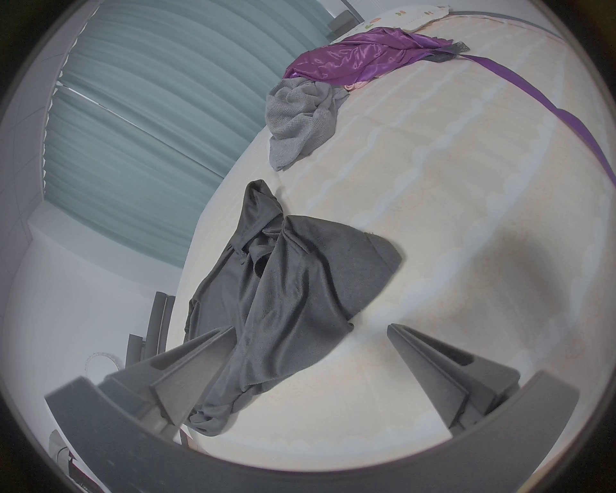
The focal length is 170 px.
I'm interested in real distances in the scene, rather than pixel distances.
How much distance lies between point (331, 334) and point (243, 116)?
1573 millimetres

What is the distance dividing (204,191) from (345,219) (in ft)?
5.801

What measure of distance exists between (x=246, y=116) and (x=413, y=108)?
1432 mm

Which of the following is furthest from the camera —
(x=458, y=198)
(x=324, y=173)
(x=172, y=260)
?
(x=172, y=260)

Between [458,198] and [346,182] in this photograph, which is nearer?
[458,198]

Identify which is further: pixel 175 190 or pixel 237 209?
pixel 175 190

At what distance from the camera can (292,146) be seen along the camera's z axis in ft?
0.876

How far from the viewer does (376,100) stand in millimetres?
203

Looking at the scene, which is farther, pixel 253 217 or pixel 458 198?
pixel 253 217

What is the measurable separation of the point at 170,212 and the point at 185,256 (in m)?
0.755

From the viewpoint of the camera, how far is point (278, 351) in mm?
130

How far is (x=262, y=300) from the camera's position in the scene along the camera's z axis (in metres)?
0.155

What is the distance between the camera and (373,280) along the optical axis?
4.43 inches

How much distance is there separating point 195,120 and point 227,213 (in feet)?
3.983

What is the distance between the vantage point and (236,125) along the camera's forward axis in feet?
3.665

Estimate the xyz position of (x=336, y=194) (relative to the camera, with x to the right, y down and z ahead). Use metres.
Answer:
(0.032, -0.060, 0.183)

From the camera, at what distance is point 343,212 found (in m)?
0.165

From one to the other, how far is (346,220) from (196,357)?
0.501 feet

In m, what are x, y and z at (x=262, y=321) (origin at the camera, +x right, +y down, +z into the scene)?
(-0.043, 0.072, 0.148)

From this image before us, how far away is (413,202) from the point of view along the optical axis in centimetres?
11.7

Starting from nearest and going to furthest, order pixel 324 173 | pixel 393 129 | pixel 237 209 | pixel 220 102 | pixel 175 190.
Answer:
1. pixel 393 129
2. pixel 324 173
3. pixel 237 209
4. pixel 220 102
5. pixel 175 190

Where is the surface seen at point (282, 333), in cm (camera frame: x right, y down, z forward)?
(-2.1, 7.3, 13.0)

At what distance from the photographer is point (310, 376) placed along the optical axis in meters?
0.119
